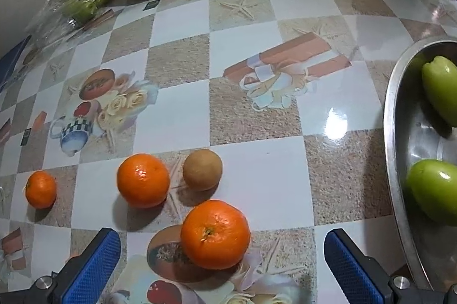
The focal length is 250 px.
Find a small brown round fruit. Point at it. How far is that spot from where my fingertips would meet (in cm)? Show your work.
Where the fingertips would meet: pixel (222, 228), depth ≈ 12.9 cm
Small brown round fruit: pixel (202, 166), depth ≈ 15.1 cm
Forward = object depth - fingertip depth = 15.1 - 12.9 = 2.2 cm
Right of the fingertips ≈ -1.2 cm
Down from the fingertips ≈ -3.3 cm
Total distance = √(forward² + right² + down²) = √(2.2² + (-1.2)² + (-3.3)²) = 4.1 cm
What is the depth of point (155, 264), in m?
0.159
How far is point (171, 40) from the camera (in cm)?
22.9
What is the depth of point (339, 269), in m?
0.090
